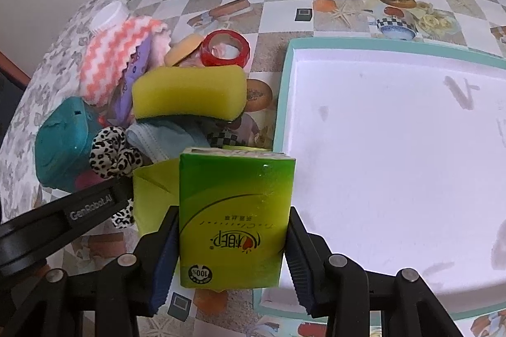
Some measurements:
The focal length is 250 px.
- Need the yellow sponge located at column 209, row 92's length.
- 3.8 inches
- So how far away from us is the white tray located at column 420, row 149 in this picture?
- 6.7 inches
